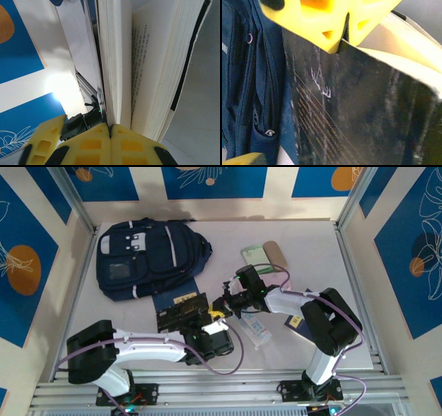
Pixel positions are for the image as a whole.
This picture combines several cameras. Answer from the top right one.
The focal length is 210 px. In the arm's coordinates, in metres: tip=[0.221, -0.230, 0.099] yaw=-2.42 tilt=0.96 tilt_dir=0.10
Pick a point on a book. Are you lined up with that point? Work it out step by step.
Book: at (379, 133)
Going straight down, the gripper lands at: (348, 160)
Error right in the image ≈ 0.027 m
Error up in the image ≈ 0.017 m
Image right, in the arm's axes = (cos(yaw), sin(yaw)) = (cos(-2.42), sin(-2.42)) = (-0.751, -0.661)
Image up, in the arm's axes = (-sin(yaw), cos(yaw)) = (0.661, -0.751)
Move = error right · image right + error up · image up = 0.027 · (-0.751, -0.661) + 0.017 · (0.661, -0.751) = (-0.009, -0.031) m
Goal = tip + move = (0.221, -0.230) + (-0.009, -0.031) = (0.212, -0.261) m
Distance to move = √((-0.009)² + (-0.031)²) = 0.032 m
Lined up (within 0.02 m)? 0.032 ≥ 0.02, so no
